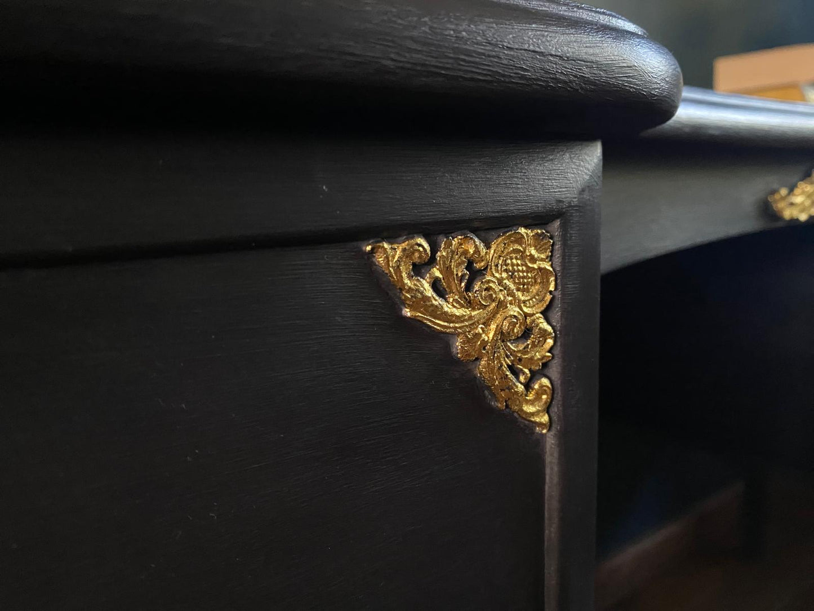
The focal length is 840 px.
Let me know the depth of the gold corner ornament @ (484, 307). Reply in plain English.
The camera depth at the gold corner ornament @ (484, 307) is 9.4 inches.

